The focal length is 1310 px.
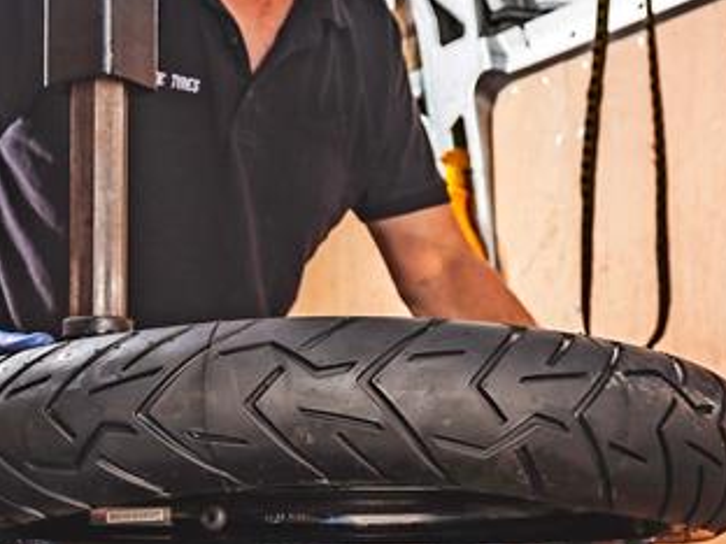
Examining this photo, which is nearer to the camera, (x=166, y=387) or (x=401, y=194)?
(x=166, y=387)

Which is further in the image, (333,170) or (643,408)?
(333,170)

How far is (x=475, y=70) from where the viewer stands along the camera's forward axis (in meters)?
2.41

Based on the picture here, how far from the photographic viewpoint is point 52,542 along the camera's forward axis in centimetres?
85

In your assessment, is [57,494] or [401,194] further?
[401,194]

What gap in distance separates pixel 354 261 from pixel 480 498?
2042 mm

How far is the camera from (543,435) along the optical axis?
0.69m

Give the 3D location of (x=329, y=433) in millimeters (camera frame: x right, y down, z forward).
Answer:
(-18, 84, 674)

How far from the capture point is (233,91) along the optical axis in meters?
1.51

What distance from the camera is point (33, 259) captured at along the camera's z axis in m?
1.38

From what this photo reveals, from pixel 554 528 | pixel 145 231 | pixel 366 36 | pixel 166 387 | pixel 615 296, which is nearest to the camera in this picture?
pixel 166 387

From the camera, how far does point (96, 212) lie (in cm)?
86

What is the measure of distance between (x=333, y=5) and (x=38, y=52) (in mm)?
440

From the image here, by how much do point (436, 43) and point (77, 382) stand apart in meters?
1.92

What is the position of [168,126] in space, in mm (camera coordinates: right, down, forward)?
(-217, -162, 1449)

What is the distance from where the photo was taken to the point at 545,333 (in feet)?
2.45

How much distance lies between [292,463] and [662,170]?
4.15 feet

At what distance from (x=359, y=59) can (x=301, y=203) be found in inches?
9.2

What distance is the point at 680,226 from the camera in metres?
2.00

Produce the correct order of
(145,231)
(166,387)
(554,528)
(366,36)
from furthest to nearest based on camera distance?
1. (366,36)
2. (145,231)
3. (554,528)
4. (166,387)

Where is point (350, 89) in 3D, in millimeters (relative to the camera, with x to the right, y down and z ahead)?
(-18, -231, 1671)

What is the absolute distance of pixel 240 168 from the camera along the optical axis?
1.48 meters

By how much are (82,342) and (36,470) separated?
77 millimetres
